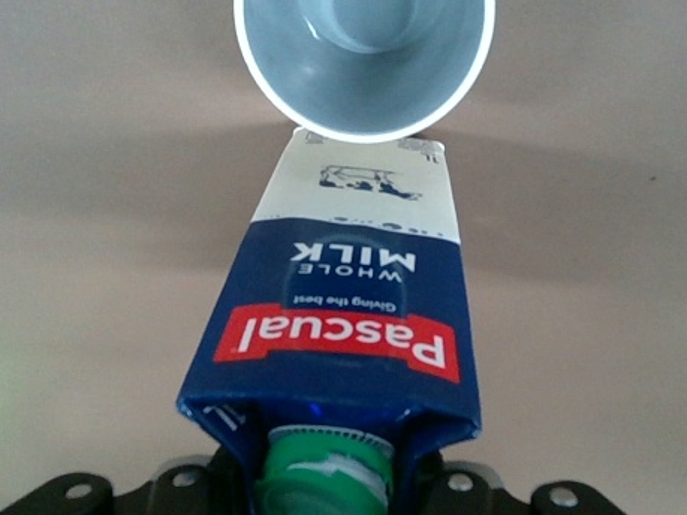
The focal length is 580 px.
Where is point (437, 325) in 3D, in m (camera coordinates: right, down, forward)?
(0.024, 0.017, 0.145)

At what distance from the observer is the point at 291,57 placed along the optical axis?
226 millimetres

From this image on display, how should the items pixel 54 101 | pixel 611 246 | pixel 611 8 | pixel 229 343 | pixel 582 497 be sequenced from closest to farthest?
pixel 582 497 → pixel 229 343 → pixel 611 8 → pixel 54 101 → pixel 611 246

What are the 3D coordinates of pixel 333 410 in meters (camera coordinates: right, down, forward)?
(-0.002, 0.032, 0.124)

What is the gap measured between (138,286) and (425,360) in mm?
279

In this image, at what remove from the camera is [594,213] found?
319 millimetres

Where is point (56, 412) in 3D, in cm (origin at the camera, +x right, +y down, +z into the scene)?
(-21.5, 11.6, 44.8)

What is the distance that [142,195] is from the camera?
0.33 m

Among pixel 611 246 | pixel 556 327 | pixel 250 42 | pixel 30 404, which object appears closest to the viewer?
pixel 250 42

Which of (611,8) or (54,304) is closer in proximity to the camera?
(611,8)

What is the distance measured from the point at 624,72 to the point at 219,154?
0.696ft

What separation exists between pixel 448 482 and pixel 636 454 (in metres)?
0.39

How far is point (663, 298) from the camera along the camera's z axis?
0.35m

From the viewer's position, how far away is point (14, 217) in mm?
348

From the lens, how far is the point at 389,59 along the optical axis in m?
0.27

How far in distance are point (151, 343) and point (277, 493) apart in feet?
0.97

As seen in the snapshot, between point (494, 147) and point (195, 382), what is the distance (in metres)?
0.22

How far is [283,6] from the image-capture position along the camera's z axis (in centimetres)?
23.8

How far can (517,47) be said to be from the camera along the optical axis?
27.1 centimetres

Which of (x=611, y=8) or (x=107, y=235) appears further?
(x=107, y=235)

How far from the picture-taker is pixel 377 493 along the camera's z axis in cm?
12.6

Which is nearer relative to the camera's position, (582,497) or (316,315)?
(582,497)

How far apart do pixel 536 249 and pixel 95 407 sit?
0.34 meters
